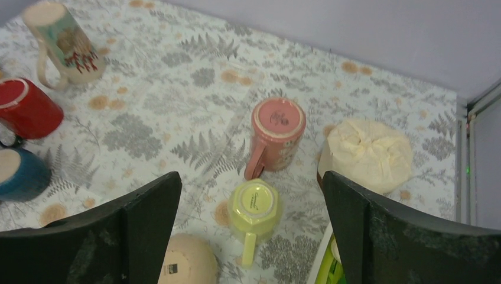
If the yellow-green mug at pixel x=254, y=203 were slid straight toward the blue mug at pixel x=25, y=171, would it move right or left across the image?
left
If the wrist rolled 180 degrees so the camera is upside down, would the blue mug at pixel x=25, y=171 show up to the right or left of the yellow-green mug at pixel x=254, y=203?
right
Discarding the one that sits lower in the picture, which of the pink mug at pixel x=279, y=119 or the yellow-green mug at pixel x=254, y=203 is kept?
the pink mug
